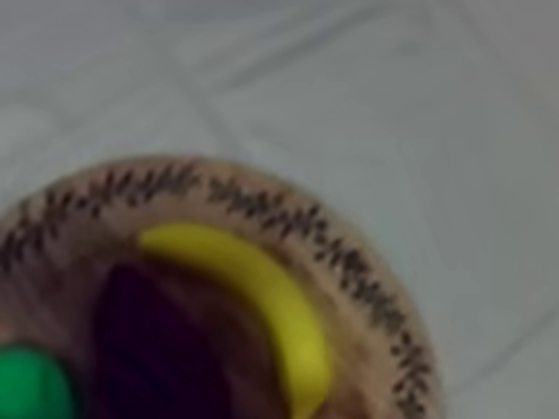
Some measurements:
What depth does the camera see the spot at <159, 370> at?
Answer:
15.5 inches
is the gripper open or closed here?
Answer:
Can't tell, no gripper fingers are visible in this view.
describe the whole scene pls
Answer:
A round brown plate or tray with a dark leafy pattern around its rim sits on a pale, creased surface. On it are a curved yellow banana-like item, a dark purple object and part of a rounded green object at the left edge. The image is blurry and the plate is cut off by the frame.
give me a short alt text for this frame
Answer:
Colorful items on a round patterned plate
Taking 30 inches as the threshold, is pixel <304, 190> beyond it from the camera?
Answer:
no
